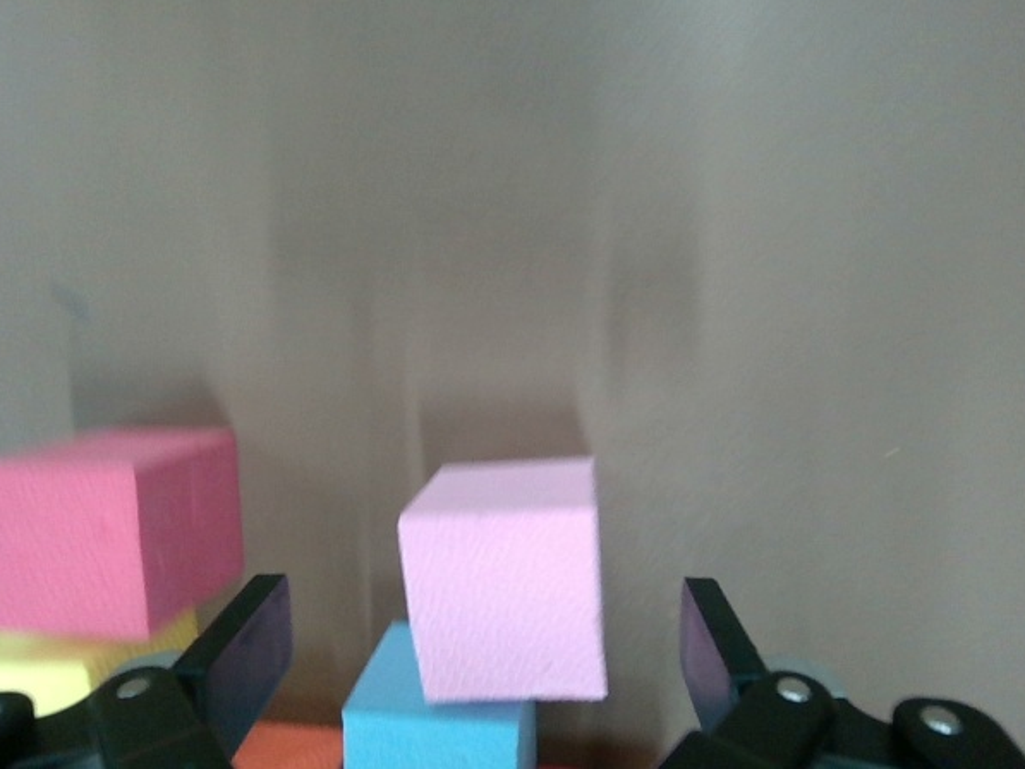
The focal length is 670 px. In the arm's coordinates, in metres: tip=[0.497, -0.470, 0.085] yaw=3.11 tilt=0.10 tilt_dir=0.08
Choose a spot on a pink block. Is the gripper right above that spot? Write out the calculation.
Pink block: at (500, 579)
Going straight down, the gripper lands at: (504, 559)
Offset right in the picture ~ -0.001 m
Offset up in the picture ~ -0.006 m
Picture right, in the arm's axes = (cos(yaw), sin(yaw)) = (cos(3.11), sin(3.11)) = (-1.000, 0.032)
Picture up, in the arm's axes = (-sin(yaw), cos(yaw)) = (-0.032, -1.000)
Move = offset right * picture right + offset up * picture up = -0.001 * (-1.000, 0.032) + (-0.006) * (-0.032, -1.000) = (0.001, 0.006) m
Goal = tip + move = (0.497, -0.470) + (0.001, 0.006) = (0.498, -0.464) m
Length of the move = sqrt(0.001**2 + 0.006**2) = 0.006 m
Lined up (within 0.02 m)? 0.006 < 0.02, so yes
